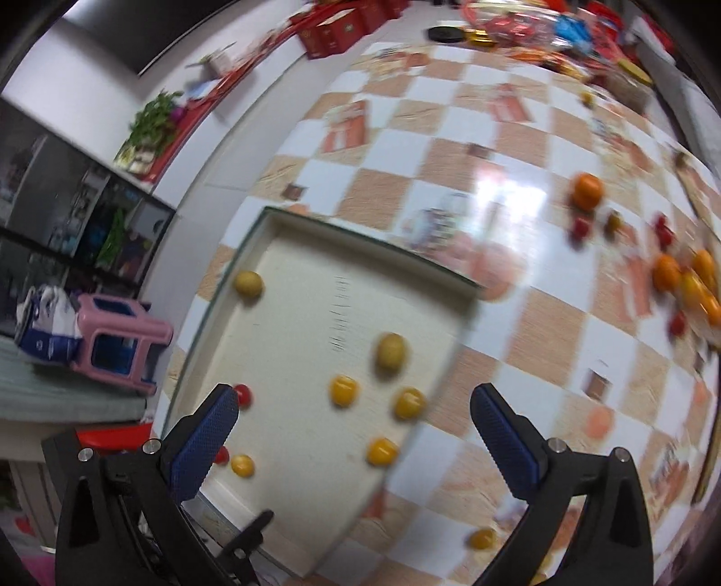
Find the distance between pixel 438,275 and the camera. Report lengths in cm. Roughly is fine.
20
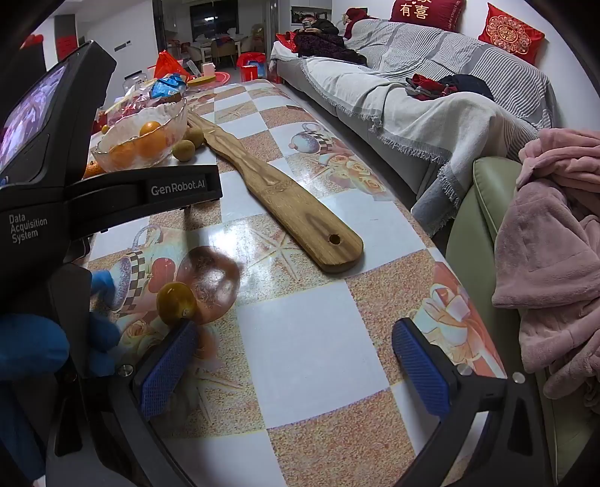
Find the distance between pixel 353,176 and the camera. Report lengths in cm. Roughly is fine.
18
